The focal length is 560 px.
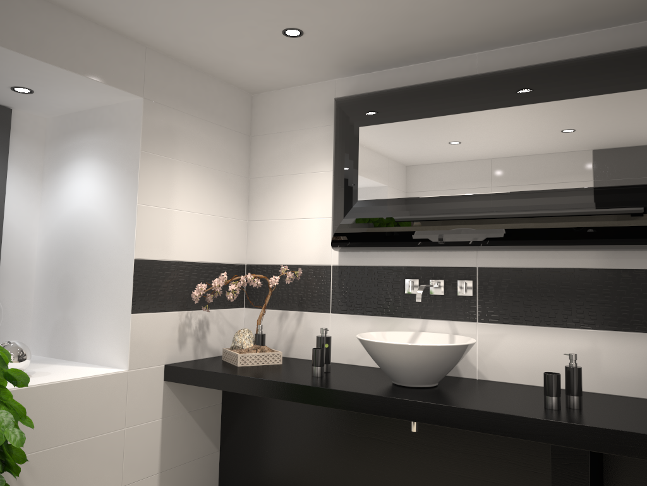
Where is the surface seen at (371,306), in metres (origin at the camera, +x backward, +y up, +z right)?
(-3.13, -0.46, 0.27)

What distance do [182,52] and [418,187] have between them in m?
1.47

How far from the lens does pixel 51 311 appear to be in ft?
10.4

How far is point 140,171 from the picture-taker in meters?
2.90

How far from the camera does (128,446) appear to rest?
279 centimetres

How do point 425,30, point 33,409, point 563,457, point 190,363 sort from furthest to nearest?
1. point 190,363
2. point 425,30
3. point 33,409
4. point 563,457

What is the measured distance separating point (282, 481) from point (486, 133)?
2150 mm

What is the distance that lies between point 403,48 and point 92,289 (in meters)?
2.08

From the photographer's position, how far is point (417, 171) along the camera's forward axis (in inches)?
109

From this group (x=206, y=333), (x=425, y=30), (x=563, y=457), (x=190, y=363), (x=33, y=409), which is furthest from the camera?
(x=206, y=333)

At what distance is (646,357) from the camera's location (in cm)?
243

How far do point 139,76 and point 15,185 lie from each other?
1.01 metres

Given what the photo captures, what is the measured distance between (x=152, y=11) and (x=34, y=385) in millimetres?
1730

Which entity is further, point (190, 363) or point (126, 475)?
point (190, 363)

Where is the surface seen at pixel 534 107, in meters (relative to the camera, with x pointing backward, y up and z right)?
(-2.51, 0.53, 0.95)

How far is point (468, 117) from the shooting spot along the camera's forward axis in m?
2.67

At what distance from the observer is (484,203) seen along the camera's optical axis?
8.53 ft

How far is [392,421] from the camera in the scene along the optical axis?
2806 mm

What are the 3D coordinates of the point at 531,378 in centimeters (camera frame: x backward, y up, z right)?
(-266, -73, 99)

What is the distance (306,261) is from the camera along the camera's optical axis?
11.1 feet

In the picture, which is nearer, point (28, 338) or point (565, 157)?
point (565, 157)

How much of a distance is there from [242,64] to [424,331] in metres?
1.80
